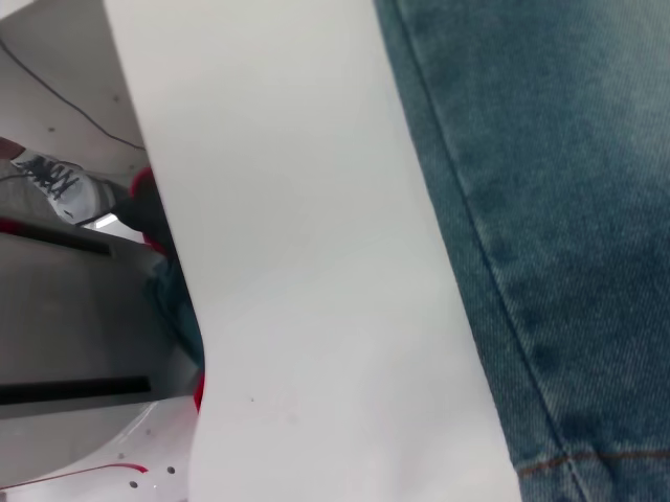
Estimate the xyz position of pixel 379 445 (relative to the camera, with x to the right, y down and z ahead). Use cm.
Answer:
(1.2, 6.3, 20.8)

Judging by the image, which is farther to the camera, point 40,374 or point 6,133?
point 6,133

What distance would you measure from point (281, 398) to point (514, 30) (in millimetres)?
146

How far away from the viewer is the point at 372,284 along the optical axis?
8.51 inches

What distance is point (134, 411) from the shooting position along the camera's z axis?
552 mm

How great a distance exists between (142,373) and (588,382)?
0.46 metres

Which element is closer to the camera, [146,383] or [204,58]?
[204,58]

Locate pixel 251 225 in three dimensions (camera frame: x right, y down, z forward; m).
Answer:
(-0.033, -0.010, 0.234)

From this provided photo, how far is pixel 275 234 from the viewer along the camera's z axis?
231mm

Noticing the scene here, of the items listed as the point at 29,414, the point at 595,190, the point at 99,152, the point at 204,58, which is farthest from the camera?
the point at 99,152

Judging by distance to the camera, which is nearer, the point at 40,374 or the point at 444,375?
the point at 444,375

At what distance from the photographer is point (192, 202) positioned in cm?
24.4

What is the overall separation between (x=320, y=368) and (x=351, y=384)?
12 millimetres

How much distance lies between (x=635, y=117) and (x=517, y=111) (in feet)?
0.11

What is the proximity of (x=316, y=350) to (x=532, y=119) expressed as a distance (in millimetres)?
104

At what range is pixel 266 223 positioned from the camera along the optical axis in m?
0.23

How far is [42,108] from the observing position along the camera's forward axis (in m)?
0.72

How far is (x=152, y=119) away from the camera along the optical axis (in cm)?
25.5

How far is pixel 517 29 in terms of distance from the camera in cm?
20.8

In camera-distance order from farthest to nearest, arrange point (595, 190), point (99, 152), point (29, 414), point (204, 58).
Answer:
point (99, 152), point (29, 414), point (204, 58), point (595, 190)

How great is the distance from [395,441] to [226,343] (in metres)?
0.07

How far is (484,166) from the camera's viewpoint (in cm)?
20.5

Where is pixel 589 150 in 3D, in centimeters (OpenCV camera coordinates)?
(7.6, -3.1, 19.5)
